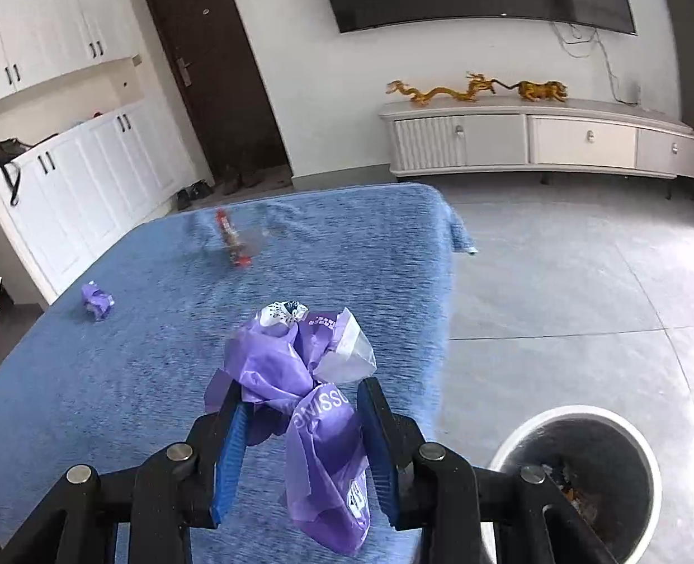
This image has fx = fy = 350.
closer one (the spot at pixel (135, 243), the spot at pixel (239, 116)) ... The spot at pixel (135, 243).
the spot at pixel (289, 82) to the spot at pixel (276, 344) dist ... 1.8 metres.
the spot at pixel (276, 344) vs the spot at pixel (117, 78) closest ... The spot at pixel (276, 344).
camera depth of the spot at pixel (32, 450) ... 0.2 metres.
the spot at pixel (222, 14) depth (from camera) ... 1.8 metres.
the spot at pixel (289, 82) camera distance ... 1.5 metres.
